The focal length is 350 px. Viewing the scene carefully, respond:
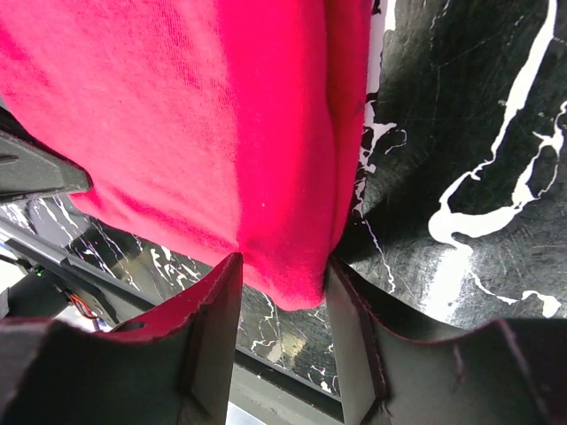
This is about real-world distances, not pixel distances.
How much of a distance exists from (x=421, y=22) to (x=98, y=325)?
0.538 m

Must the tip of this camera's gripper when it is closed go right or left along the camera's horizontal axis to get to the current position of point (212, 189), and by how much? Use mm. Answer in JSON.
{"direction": "left", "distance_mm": 29}

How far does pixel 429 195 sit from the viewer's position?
107 mm

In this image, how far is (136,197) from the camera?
178 mm

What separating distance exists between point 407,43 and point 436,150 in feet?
0.097

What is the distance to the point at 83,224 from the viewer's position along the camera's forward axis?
0.942ft

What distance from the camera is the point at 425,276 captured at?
0.422 ft

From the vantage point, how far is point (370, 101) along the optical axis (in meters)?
0.098

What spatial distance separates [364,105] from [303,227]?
46mm

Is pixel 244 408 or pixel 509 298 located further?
pixel 244 408

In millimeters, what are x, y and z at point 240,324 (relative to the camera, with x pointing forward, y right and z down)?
(249, -33, 78)

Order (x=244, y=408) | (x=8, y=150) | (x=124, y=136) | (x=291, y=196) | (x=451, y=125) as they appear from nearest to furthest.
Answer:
(x=451, y=125) → (x=291, y=196) → (x=124, y=136) → (x=8, y=150) → (x=244, y=408)

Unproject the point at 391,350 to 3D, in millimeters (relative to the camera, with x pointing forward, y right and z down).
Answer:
(62, 19, 24)

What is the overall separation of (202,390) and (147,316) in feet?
0.074

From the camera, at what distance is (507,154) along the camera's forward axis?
8.8cm

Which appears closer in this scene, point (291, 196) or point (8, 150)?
point (291, 196)

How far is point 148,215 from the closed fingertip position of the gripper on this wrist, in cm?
8.1

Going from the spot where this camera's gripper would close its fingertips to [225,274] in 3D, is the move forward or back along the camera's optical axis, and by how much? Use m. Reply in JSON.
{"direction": "back", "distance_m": 0.030}

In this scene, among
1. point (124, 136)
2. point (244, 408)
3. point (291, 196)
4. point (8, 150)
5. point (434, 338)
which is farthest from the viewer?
point (244, 408)

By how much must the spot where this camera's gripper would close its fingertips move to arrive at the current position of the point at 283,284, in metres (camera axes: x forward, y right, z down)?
(0.001, 0.000, 0.010)

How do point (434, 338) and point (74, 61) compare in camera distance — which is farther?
point (74, 61)

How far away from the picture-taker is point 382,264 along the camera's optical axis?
137 mm

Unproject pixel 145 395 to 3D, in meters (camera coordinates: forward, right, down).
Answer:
(0.057, -0.024, 0.030)

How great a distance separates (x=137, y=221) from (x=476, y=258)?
6.56 inches

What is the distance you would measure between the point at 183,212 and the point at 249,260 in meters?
0.039

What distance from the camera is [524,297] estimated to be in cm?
11.2

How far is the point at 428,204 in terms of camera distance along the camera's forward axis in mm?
109
